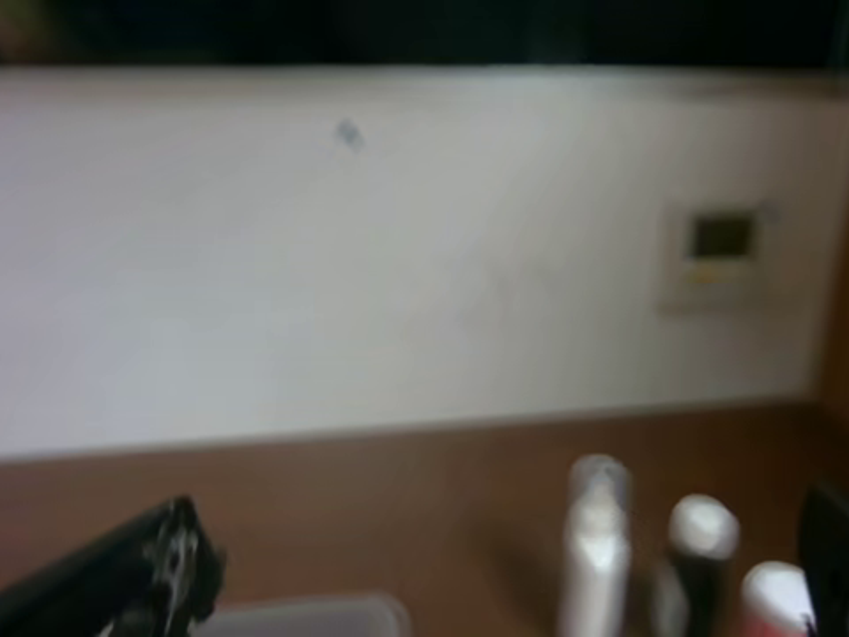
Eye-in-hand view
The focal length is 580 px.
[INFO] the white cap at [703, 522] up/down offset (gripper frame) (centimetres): 20 down
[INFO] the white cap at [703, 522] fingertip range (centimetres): 31
